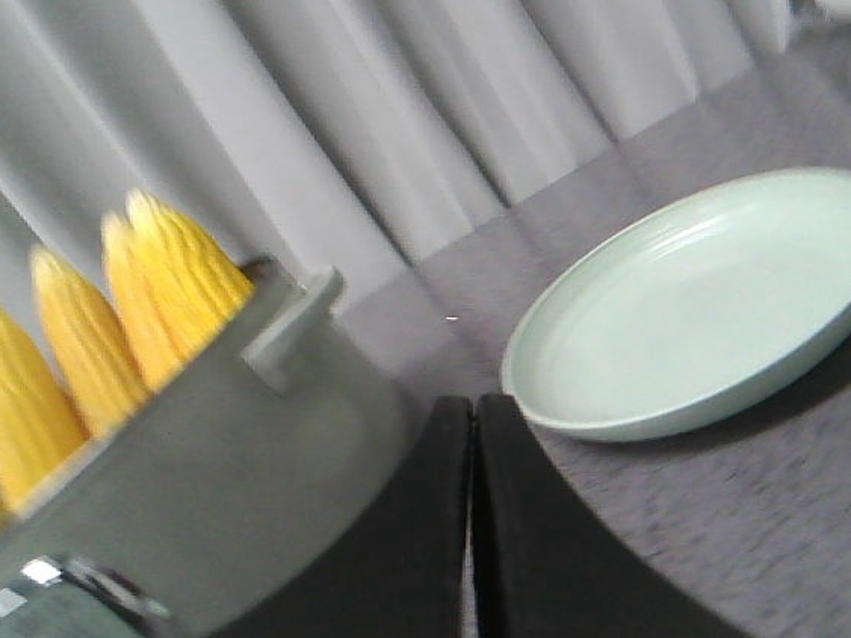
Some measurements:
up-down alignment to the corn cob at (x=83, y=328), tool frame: 12.9 cm down
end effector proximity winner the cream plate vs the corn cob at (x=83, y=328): the cream plate
